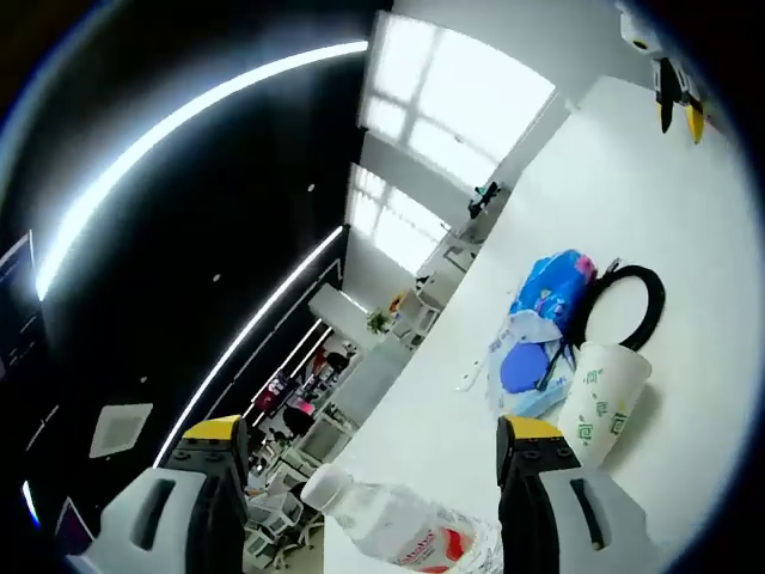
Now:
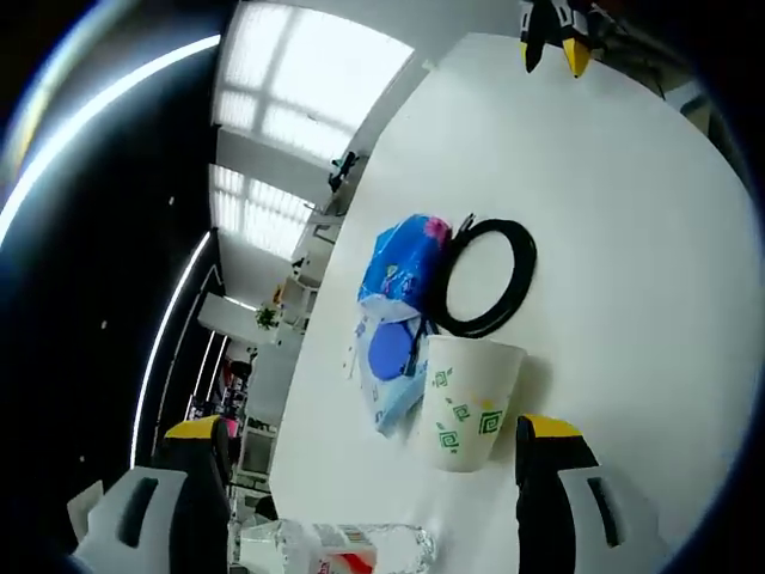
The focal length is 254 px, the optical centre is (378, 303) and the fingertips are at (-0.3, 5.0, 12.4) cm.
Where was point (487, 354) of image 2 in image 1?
[630, 360]
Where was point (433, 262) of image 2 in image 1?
[580, 294]
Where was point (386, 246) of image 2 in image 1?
[543, 272]
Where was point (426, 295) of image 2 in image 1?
[570, 322]
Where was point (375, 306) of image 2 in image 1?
[524, 322]
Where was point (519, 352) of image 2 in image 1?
[649, 369]
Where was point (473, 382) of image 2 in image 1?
[616, 384]
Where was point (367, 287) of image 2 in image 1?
[522, 303]
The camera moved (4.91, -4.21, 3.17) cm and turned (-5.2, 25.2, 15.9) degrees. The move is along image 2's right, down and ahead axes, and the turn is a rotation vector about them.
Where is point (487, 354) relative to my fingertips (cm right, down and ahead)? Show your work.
Same point in image 1: (630, 360)
Lens distortion: too large to triangulate
Estimated depth ≈ 13.1 cm
Right of the camera ≈ 6.1 cm
Down from the camera ≈ 2.8 cm
Offset = (right, down, depth) − fingertips = (6.1, 2.8, 13.1) − (-0.3, 5.0, 12.4) = (6.4, -2.2, 0.7) cm
Between the fingers? no
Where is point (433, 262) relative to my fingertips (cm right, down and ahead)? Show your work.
Same point in image 1: (580, 294)
Lens distortion: too large to triangulate
Estimated depth ≈ 29.5 cm
Right of the camera ≈ 6.5 cm
Down from the camera ≈ -4.9 cm
Offset = (right, down, depth) − fingertips = (6.5, -4.9, 29.5) − (-0.3, 5.0, 12.4) = (6.8, -9.9, 17.1) cm
Between the fingers? no
